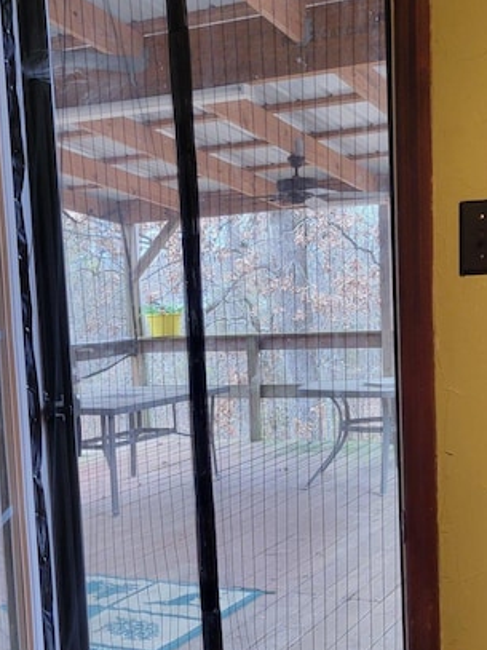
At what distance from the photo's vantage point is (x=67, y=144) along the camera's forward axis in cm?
173

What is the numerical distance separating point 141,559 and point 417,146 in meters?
0.92

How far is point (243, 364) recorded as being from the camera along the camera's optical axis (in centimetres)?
160

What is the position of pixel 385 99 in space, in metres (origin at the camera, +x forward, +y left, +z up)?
(1.52, -0.24, 0.37)

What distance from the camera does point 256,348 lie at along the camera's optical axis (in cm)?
159

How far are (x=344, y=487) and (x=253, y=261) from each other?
1.40 feet

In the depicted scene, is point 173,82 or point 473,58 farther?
point 173,82

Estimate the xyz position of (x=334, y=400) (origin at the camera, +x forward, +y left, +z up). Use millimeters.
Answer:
(1541, -158, -132)

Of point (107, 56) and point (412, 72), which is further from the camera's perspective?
point (107, 56)

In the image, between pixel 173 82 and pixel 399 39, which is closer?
pixel 399 39

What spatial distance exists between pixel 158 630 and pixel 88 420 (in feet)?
1.41

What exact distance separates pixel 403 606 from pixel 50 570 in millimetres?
723

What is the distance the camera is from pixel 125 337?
168cm

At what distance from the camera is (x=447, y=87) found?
134 cm

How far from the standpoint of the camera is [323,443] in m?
1.55

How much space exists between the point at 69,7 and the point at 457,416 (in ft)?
3.40

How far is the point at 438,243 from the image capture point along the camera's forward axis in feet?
4.44

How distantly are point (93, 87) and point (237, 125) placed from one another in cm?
30

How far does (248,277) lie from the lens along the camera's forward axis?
1584 millimetres

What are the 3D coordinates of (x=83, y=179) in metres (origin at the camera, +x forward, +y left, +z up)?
(1.71, 0.30, 0.27)

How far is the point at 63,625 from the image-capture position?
1761 millimetres
